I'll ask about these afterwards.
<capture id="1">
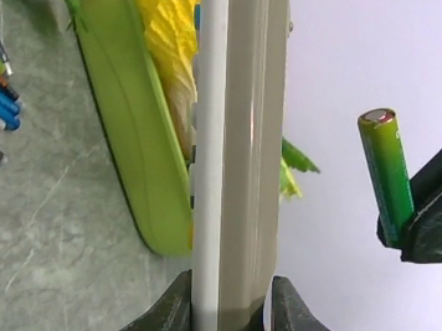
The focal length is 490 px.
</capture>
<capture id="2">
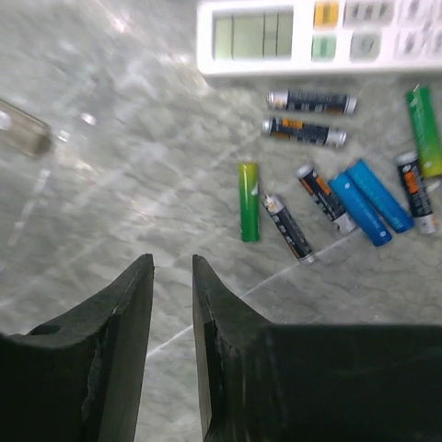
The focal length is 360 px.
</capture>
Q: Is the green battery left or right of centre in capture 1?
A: Right
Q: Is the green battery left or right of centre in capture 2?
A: Right
